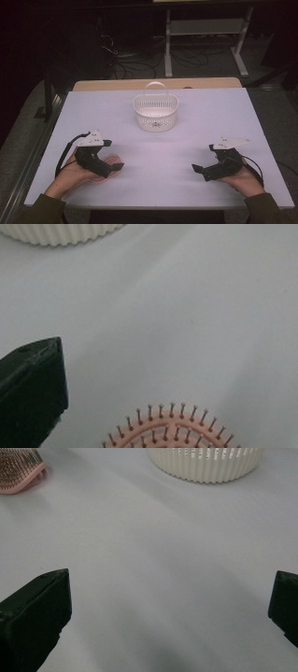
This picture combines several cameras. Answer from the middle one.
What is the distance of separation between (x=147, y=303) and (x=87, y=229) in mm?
72

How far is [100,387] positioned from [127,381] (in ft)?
0.050

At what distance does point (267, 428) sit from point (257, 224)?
0.557 ft

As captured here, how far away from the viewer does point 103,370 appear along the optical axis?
0.605 feet

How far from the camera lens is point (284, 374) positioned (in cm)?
17.7

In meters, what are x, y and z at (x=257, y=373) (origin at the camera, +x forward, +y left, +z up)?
(0.178, -0.064, -0.022)

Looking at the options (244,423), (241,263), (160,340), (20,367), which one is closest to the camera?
(20,367)

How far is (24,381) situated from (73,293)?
147mm

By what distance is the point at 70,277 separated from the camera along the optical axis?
22.3cm

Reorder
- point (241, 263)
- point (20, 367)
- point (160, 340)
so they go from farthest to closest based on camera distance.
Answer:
1. point (241, 263)
2. point (160, 340)
3. point (20, 367)

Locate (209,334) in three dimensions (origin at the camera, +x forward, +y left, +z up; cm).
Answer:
(19.4, -3.8, 0.1)

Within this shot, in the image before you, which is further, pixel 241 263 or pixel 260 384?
pixel 241 263

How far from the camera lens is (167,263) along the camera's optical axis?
0.227m

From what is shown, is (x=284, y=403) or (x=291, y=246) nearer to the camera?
(x=284, y=403)

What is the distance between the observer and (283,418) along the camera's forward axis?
0.164m

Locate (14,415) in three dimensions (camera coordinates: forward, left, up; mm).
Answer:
(71, 28, -17)

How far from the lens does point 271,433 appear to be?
160 millimetres

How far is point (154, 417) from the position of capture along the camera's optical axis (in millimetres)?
149

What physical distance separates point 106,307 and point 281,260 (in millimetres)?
136

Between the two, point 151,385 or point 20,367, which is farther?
point 151,385

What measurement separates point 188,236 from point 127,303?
8.0 centimetres

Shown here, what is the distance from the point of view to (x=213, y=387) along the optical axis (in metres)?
0.175

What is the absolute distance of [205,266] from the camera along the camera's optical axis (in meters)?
0.225
